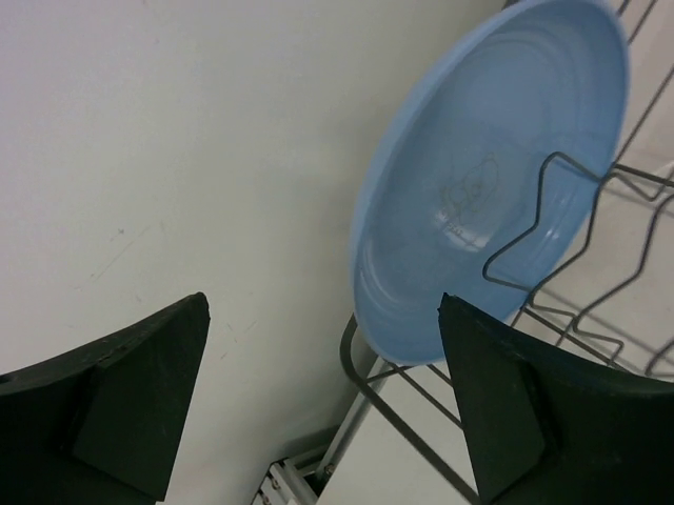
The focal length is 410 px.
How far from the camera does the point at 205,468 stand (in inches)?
17.90

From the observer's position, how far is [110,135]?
22.9 cm

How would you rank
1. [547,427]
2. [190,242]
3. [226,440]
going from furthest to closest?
[226,440]
[190,242]
[547,427]

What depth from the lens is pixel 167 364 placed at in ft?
0.377

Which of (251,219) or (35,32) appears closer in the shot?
(35,32)

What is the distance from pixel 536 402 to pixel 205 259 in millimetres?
276

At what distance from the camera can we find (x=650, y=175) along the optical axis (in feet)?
0.874

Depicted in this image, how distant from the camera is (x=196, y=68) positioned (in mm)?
239

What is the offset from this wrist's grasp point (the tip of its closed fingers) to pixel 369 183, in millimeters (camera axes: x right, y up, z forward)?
(17, 44, 5)

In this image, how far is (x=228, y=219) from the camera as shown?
1.006ft

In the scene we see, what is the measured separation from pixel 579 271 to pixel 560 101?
130 mm

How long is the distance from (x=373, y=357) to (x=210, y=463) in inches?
8.49

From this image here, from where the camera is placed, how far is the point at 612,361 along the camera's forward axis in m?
0.273

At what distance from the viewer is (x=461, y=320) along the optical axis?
121mm

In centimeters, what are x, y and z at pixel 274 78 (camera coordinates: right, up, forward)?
(-4.4, 11.6, 27.2)

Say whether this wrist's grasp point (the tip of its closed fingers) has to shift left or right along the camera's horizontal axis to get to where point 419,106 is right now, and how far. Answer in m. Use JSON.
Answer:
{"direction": "right", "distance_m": 0.034}

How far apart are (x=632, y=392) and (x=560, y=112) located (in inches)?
8.81

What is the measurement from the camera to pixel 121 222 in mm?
259

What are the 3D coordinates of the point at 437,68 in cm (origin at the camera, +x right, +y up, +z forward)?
(3.4, 6.5, 14.6)

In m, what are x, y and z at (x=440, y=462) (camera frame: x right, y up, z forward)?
(0.054, -0.114, 0.222)

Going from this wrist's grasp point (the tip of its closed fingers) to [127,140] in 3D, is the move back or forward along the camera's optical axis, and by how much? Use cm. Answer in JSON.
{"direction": "forward", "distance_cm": 8.7}

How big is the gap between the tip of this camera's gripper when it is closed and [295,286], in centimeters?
24.6

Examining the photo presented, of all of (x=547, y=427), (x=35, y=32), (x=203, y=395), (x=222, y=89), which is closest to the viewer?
(x=547, y=427)

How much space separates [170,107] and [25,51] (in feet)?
0.227

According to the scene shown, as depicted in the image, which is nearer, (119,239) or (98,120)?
(98,120)

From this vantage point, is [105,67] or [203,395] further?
[203,395]

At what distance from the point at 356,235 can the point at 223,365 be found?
0.281 meters
